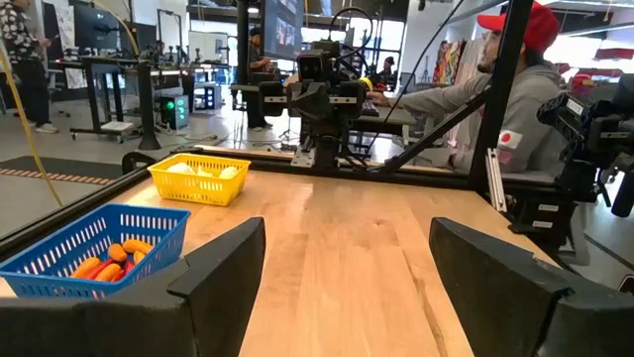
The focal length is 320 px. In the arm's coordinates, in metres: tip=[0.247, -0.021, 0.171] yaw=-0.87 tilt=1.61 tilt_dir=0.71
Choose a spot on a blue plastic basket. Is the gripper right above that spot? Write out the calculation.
Blue plastic basket: at (25, 268)
Spot straight below the gripper: below the image
Error right in the image: about -0.274 m
Error up in the image: about 0.155 m
Image right, in the arm's axes = (cos(yaw), sin(yaw)) = (cos(-0.87), sin(-0.87)) = (0.645, -0.764)
Image up, in the arm's axes = (-sin(yaw), cos(yaw)) = (0.764, 0.645)
Move = error right * image right + error up * image up = -0.274 * (0.645, -0.764) + 0.155 * (0.764, 0.645) = (-0.058, 0.309) m
New position = tip + move = (0.247, -0.021) + (-0.058, 0.309) = (0.189, 0.288) m
Length of the move = sqrt((-0.058)^2 + 0.309^2) = 0.314 m
Lined up (within 0.02 m)? 0.314 >= 0.02, so no
